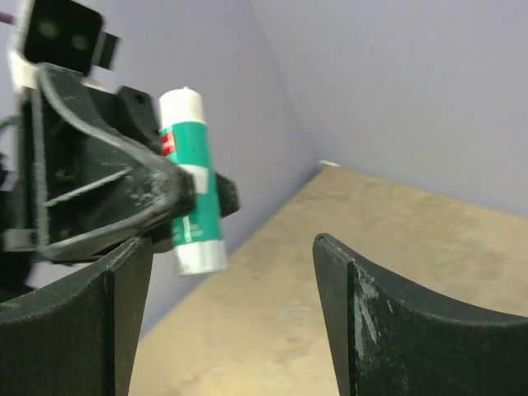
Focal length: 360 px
[INFO] TCP lateral offset to the white cap at [180, 102]: left: 21 millimetres
[INFO] fingertip-to-green-labelled glue stick at [197, 233] lateral offset: left: 12 millimetres
[INFO] forward reach from fingertips to the white cap at [180, 102]: 44 millimetres
